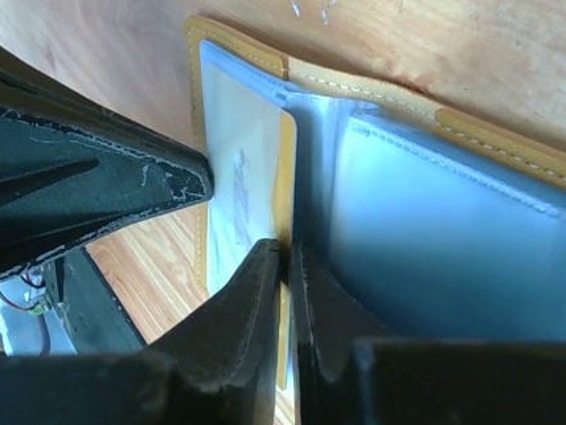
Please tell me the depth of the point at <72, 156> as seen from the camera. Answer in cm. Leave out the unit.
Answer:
16.5
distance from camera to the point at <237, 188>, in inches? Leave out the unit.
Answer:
6.7
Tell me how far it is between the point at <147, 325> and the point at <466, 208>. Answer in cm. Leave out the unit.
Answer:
23.7
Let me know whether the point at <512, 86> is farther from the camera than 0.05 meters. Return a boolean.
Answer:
true
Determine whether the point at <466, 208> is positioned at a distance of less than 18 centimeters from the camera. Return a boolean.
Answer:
true
